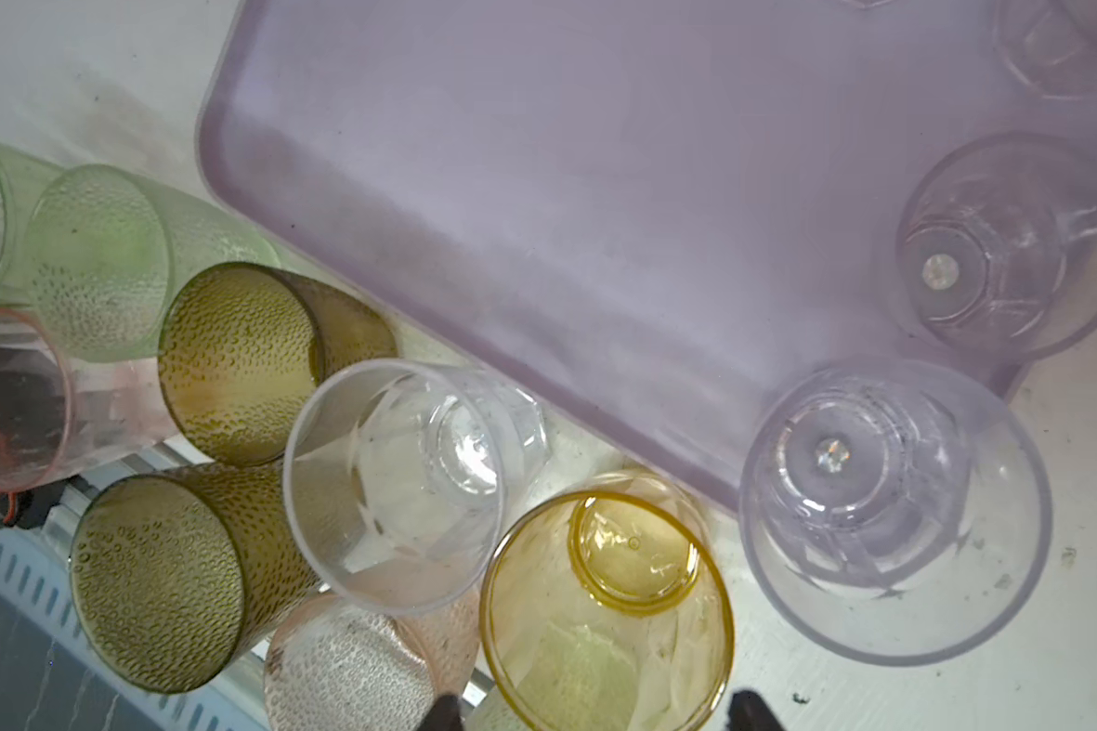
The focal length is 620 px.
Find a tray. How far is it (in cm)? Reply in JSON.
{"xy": [550, 109], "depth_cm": 28.2}
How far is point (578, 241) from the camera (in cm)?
28.3
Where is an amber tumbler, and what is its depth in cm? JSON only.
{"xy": [190, 569], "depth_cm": 22.3}
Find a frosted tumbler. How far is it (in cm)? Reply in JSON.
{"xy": [85, 423], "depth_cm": 26.3}
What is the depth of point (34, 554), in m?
0.357
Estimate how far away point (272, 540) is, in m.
0.237
